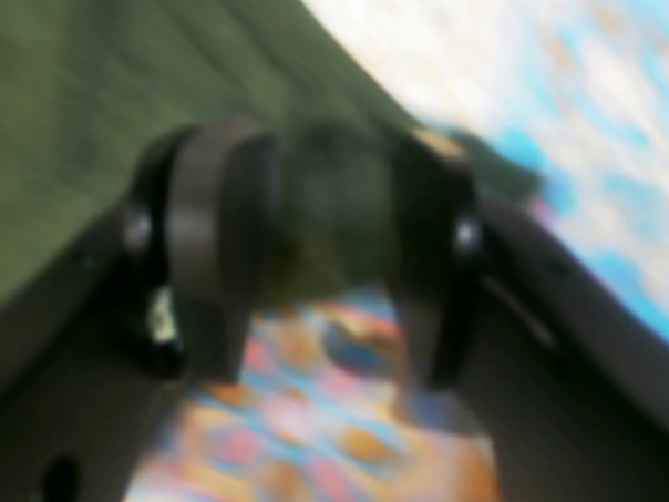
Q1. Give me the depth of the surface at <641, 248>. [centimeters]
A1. The surface at <641, 248> sits about 15.1 centimeters away.

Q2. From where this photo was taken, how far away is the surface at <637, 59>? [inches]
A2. Maybe 5.7 inches.

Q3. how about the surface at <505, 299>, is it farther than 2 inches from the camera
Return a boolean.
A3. True

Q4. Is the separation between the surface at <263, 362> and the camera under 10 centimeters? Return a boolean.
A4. False

